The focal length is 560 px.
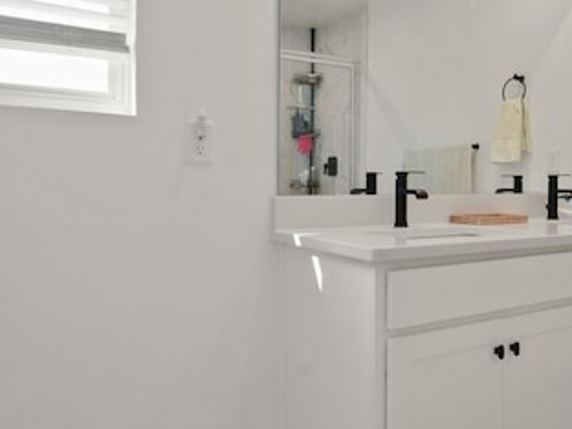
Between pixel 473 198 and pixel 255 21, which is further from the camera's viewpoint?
pixel 473 198

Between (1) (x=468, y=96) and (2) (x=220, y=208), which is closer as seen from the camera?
(2) (x=220, y=208)

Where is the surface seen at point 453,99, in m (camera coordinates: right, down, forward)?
(0.65, -0.44, 2.05)

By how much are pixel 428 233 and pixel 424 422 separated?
0.61 m

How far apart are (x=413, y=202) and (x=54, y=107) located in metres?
1.12

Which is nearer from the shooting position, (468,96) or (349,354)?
(349,354)

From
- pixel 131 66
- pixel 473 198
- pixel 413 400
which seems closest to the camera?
pixel 413 400

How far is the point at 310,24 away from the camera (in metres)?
1.76

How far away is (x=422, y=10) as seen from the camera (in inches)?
77.1

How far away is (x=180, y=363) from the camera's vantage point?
5.46 ft

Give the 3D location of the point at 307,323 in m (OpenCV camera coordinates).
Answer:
(0.07, 0.31, 1.62)

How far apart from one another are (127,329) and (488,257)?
97cm

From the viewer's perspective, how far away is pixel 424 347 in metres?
1.34

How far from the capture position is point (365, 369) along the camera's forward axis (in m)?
1.33

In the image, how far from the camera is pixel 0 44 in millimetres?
1530

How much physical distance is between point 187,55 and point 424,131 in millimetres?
861

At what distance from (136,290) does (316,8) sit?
3.27 feet

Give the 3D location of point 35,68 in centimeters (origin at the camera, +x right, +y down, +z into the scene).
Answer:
(-64, -39, 160)

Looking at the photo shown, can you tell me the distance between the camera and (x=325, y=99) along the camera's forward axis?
180 cm

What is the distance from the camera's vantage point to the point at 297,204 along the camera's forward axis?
1757 millimetres

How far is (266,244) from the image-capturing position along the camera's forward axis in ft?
5.71

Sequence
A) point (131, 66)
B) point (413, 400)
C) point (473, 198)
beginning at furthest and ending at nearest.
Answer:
point (473, 198)
point (131, 66)
point (413, 400)

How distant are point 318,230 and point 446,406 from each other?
0.64 metres
